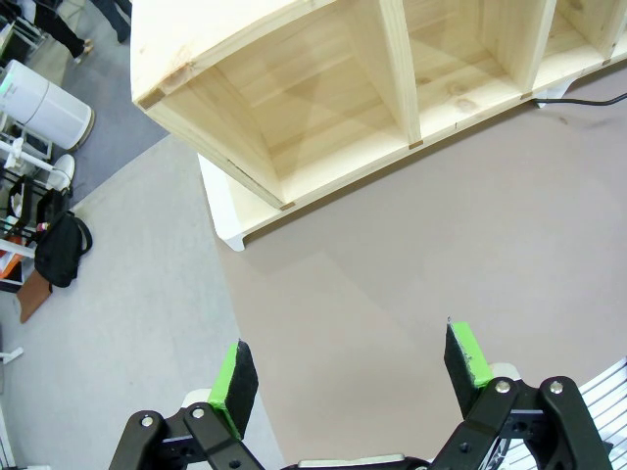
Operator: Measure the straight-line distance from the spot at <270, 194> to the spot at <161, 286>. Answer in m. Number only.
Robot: 1.37
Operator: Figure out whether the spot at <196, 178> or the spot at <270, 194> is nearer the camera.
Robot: spot at <270, 194>
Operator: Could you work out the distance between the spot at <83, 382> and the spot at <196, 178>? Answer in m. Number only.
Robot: 1.36
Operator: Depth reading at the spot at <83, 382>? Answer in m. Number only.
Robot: 1.64
